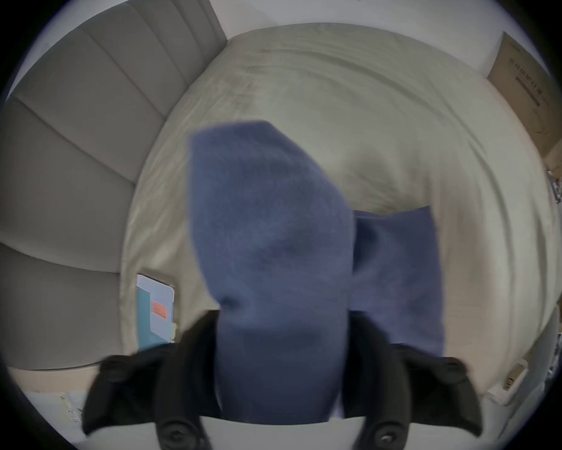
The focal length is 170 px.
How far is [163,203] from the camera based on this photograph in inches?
8.30

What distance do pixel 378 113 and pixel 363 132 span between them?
0.052 m

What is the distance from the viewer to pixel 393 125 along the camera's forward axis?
6.89 inches

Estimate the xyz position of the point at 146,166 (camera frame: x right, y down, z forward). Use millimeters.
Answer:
(-249, -110, 249)

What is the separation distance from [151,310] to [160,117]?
0.362m

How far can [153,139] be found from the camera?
26.0 centimetres

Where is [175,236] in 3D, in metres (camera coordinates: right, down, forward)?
(-0.132, 0.013, 0.192)

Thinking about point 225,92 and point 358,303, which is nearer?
point 358,303

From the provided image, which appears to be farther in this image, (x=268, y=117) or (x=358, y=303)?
(x=268, y=117)

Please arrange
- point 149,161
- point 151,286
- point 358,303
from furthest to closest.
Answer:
point 149,161
point 151,286
point 358,303

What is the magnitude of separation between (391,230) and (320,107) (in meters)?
0.189

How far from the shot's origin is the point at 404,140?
16.6cm

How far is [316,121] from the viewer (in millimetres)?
196

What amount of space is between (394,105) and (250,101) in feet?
0.742

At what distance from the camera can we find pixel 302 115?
203 millimetres

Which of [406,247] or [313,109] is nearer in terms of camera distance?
[406,247]

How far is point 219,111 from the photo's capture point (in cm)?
24.4

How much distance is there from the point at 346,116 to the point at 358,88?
88 millimetres

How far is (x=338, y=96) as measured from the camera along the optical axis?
0.204 m

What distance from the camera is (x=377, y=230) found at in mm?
193

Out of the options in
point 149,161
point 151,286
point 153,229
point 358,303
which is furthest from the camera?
point 149,161

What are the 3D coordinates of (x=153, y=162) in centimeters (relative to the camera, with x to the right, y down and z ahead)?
(-22.9, -11.4, 24.7)

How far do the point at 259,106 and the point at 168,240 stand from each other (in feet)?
0.758
